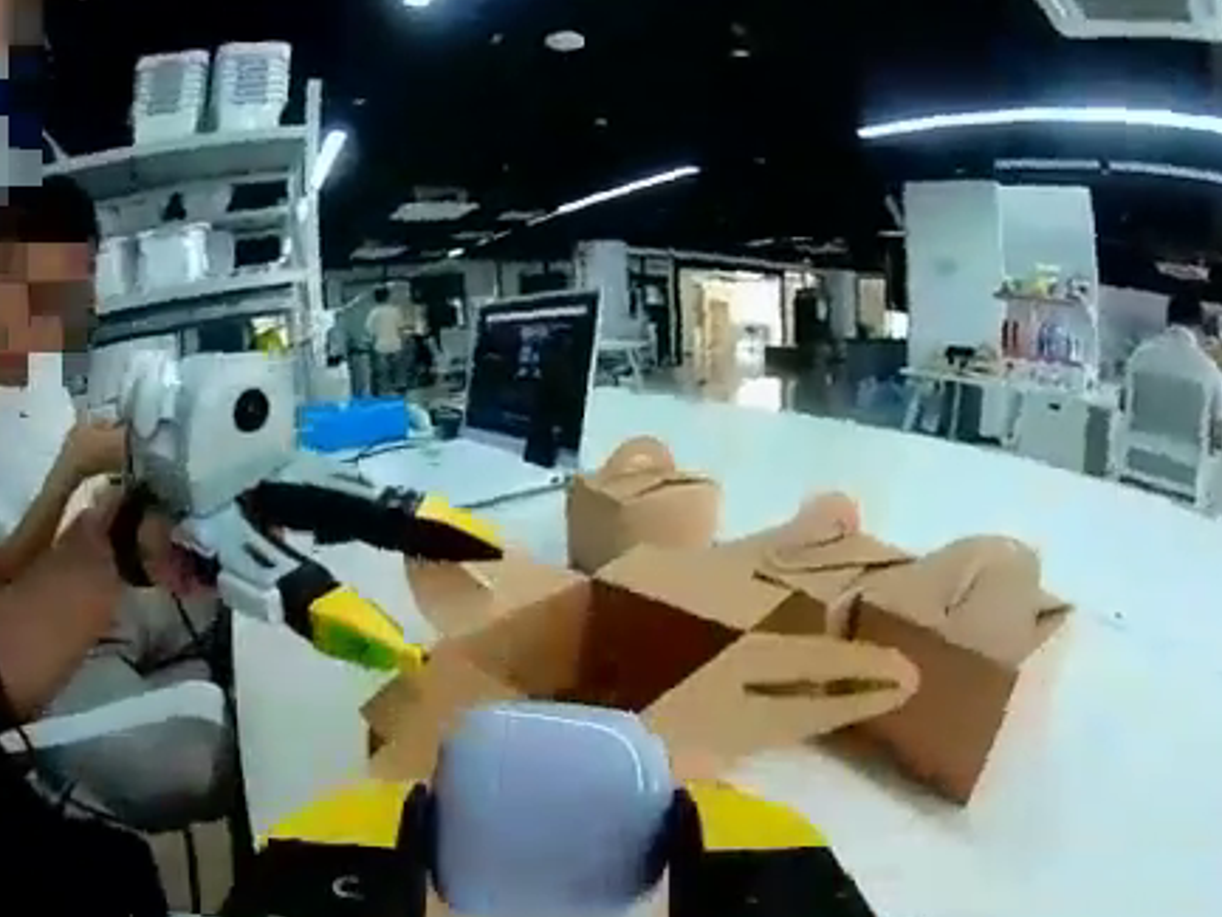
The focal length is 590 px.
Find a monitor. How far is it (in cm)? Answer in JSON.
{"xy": [534, 339], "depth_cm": 85.4}
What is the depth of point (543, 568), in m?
0.31
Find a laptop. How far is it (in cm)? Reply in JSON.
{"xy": [517, 444], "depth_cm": 87.7}
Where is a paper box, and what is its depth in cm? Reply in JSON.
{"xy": [636, 500], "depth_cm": 44.2}
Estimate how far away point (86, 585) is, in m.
0.27
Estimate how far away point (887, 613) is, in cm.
24.3
